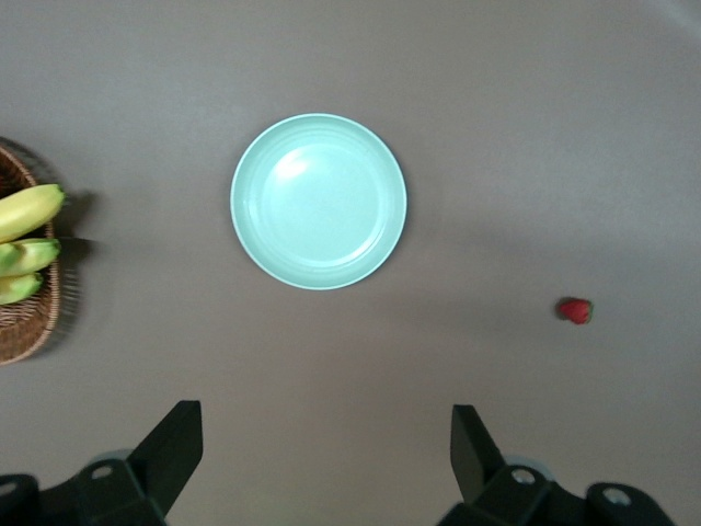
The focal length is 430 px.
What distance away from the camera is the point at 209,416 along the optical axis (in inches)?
22.25

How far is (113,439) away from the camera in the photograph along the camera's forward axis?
0.572 m

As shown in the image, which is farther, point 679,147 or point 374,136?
point 679,147

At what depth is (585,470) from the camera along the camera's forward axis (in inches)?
23.20

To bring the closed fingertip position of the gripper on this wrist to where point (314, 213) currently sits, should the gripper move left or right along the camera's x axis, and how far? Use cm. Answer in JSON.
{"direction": "left", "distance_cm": 3.6}

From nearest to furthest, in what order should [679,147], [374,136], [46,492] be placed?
[46,492] < [374,136] < [679,147]

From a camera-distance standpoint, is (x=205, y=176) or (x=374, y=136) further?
(x=205, y=176)

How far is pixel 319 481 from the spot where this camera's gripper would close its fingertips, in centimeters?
48.6

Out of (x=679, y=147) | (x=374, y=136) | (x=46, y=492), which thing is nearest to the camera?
(x=46, y=492)

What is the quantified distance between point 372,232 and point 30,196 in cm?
36.9

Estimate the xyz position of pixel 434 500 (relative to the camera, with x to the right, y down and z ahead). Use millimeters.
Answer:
(114, 329, 597)

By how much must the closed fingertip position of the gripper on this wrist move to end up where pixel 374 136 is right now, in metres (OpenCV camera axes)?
(0.032, -0.206, 0.299)

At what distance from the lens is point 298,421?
0.567m

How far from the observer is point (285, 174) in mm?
494

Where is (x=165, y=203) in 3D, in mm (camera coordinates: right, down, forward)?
(-224, -77, 504)

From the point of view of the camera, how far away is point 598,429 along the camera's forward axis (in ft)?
1.888

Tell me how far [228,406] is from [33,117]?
415 millimetres

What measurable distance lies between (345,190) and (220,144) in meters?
0.154

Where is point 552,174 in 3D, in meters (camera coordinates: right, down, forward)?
(0.235, -0.110, 0.501)

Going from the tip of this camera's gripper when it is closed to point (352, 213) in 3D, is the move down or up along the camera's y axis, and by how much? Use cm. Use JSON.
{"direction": "up", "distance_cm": 12.7}

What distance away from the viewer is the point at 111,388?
55.6 centimetres

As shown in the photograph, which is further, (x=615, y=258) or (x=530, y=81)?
(x=615, y=258)

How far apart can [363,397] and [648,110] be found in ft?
1.601

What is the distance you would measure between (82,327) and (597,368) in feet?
2.199

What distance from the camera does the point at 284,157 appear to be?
1.604 ft

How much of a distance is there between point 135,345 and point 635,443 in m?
0.687

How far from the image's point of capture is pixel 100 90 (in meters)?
0.476
